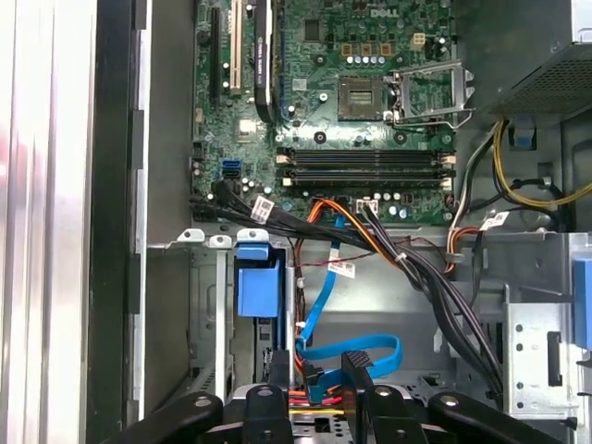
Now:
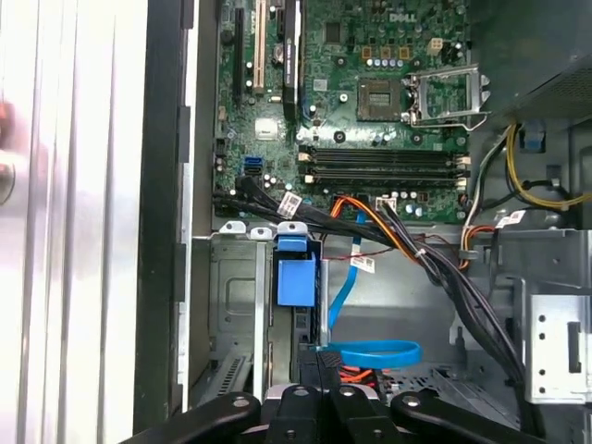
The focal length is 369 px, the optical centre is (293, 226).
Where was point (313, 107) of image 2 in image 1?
[291, 108]
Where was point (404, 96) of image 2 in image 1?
[387, 94]
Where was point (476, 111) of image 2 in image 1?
[461, 108]
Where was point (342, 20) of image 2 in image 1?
[321, 17]
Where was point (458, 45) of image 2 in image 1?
[442, 40]
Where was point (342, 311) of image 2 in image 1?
[323, 317]
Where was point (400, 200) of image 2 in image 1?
[383, 202]
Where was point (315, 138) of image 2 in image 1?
[295, 139]
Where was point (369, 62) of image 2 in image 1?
[349, 60]
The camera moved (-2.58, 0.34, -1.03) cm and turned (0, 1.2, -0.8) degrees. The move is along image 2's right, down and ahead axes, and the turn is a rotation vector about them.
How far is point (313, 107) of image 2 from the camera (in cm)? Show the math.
Same point in image 1: (291, 108)
Lens distortion: small
Without the rotation = (291, 108) rotated by (0, -1.2, 0.8) degrees = (285, 108)
Disparity in x = 285 - 313 = -28 px
Pixels from centre = 285 - 293 = -8 px
Depth = (focal length · move right - pixels from centre · move ahead) / disparity = (369 · (-2.58) - (-8) · (-1.03)) / (-28) = (-952.02 - 8.24) / (-28) = -960.26 / (-28) = 34.3 cm
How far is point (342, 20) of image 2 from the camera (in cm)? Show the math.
Same point in image 1: (321, 17)
Lens distortion: small
Without the rotation = (321, 17) rotated by (0, -1.2, 0.8) degrees = (316, 18)
Disparity in x = 316 - 342 = -26 px
Pixels from centre = 316 - 293 = 23 px
Depth = (focal length · move right - pixels from centre · move ahead) / disparity = (369 · (-2.58) - 23 · (-1.03)) / (-26) = (-952.02 - (-23.69)) / (-26) = -928.33 / (-26) = 35.7 cm
